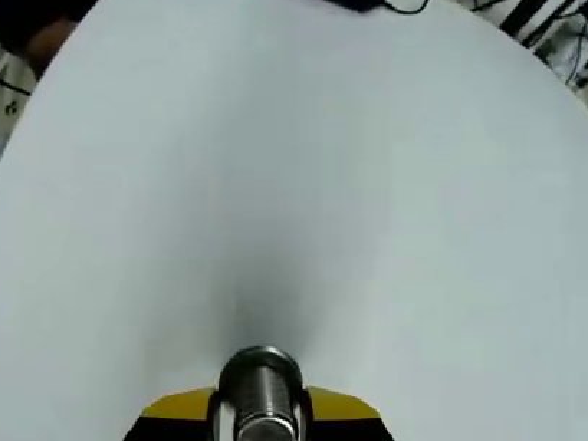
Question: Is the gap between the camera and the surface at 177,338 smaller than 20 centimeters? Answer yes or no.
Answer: yes

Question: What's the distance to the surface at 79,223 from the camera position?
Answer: approximately 13.6 centimeters

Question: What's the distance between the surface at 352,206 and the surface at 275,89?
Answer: approximately 8.1 centimeters

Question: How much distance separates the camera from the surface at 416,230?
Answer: approximately 16.0 centimeters

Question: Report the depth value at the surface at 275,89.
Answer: approximately 16.8 centimeters

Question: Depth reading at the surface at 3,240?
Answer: approximately 12.6 centimeters

